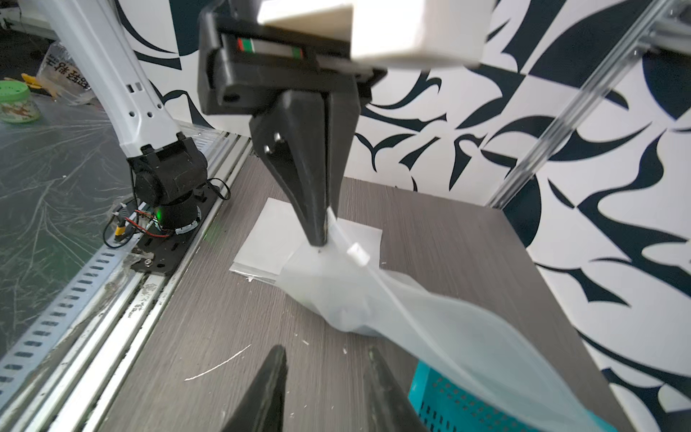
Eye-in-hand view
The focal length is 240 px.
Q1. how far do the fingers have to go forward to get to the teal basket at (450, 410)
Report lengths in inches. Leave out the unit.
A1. 4.7

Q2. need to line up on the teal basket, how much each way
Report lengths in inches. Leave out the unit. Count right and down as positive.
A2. [+6.1, +10.5]

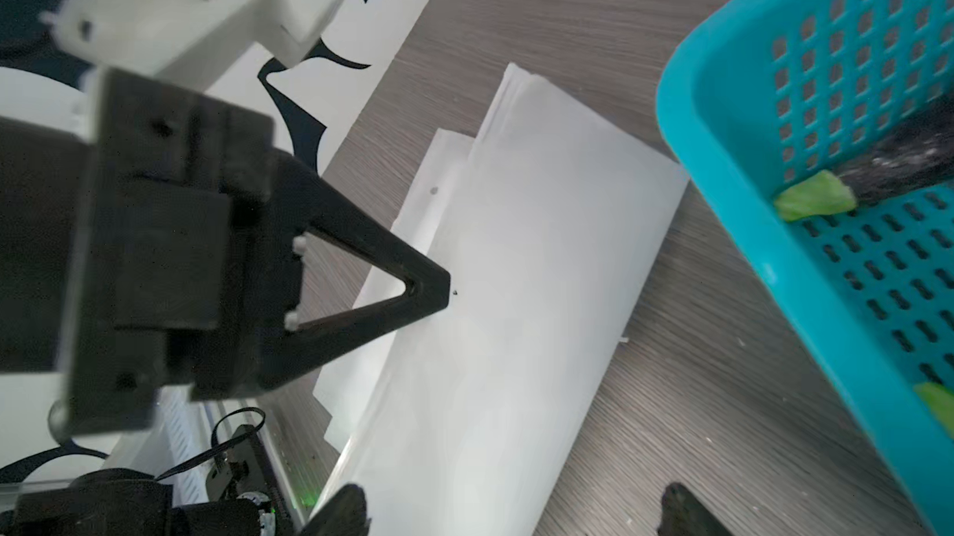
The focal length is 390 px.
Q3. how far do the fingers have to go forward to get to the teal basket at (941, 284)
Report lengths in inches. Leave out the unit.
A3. 3.5

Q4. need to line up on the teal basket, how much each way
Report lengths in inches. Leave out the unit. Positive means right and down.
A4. [+7.2, -0.4]

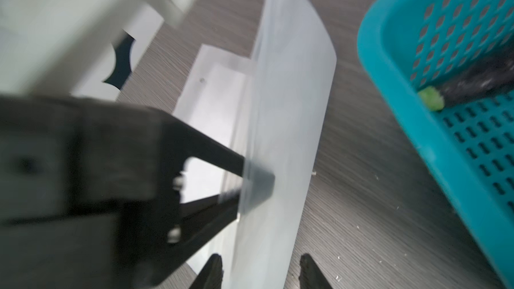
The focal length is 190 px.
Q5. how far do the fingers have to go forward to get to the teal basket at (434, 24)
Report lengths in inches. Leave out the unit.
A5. 3.5

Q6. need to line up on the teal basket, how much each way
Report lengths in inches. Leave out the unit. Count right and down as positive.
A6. [+4.4, -4.0]

